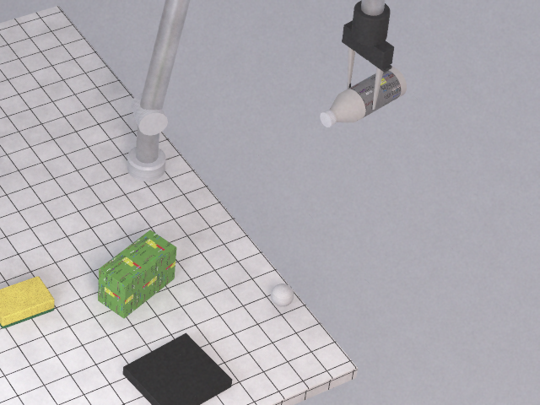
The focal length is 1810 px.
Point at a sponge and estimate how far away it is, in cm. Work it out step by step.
Pixel: (24, 302)
Opposite edges: (17, 284), (29, 319)
Apparent span = sqrt((29 - 17)^2 + (319 - 284)^2) = 37 px
Physical span: about 6.6 cm
Depth = focal length * physical span / apparent span = 1810 * 6.6 / 37 = 322.9 cm
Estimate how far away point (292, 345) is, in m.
3.054
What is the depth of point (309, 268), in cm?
441.5
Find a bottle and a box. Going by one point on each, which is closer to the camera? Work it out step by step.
Bottle: pixel (364, 97), depth: about 334.3 cm
Box: pixel (177, 374), depth: about 295.8 cm
Depths: 295.8 < 334.3
Closer to the camera: box
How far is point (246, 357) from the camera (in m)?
3.025
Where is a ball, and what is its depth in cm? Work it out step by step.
Pixel: (282, 294)
Opposite edges: (272, 300), (292, 290)
Apparent span = sqrt((292 - 272)^2 + (300 - 290)^2) = 22 px
Physical span: about 3.9 cm
Depth = focal length * physical span / apparent span = 1810 * 3.9 / 22 = 320.9 cm
